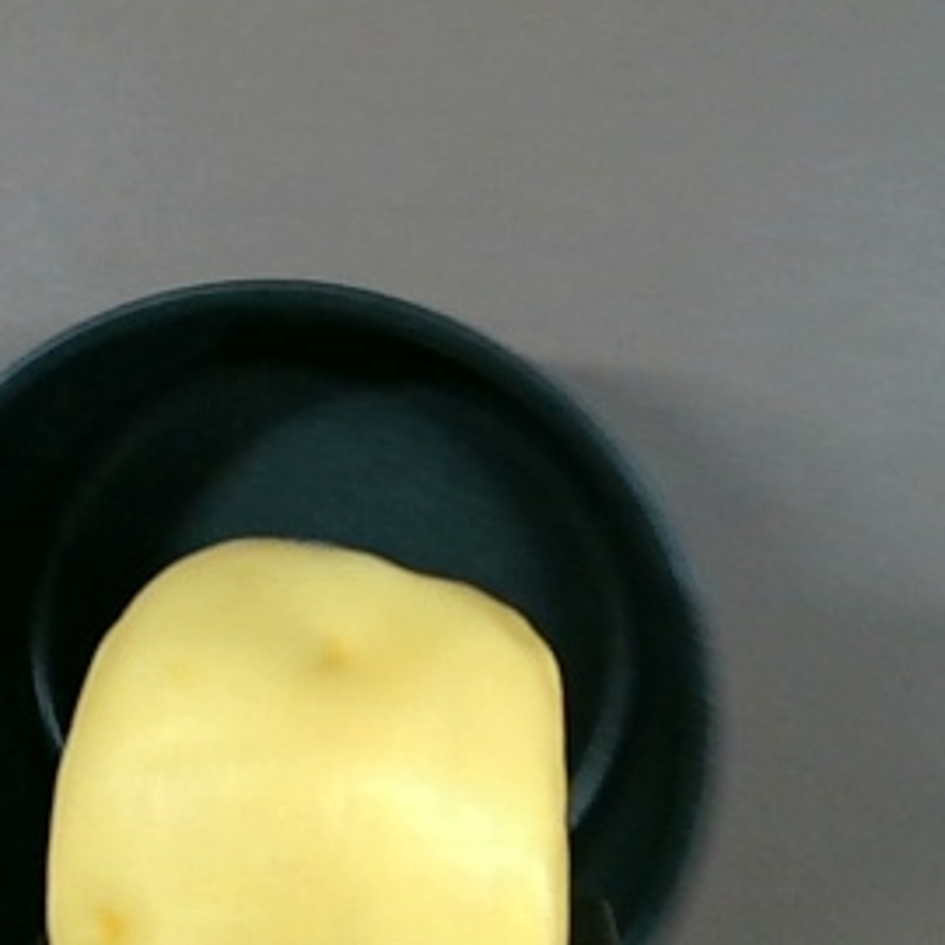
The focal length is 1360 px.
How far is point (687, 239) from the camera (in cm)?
33.9
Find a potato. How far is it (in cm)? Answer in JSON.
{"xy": [309, 855], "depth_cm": 12.7}
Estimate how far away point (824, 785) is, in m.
0.342
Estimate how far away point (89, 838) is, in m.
0.130
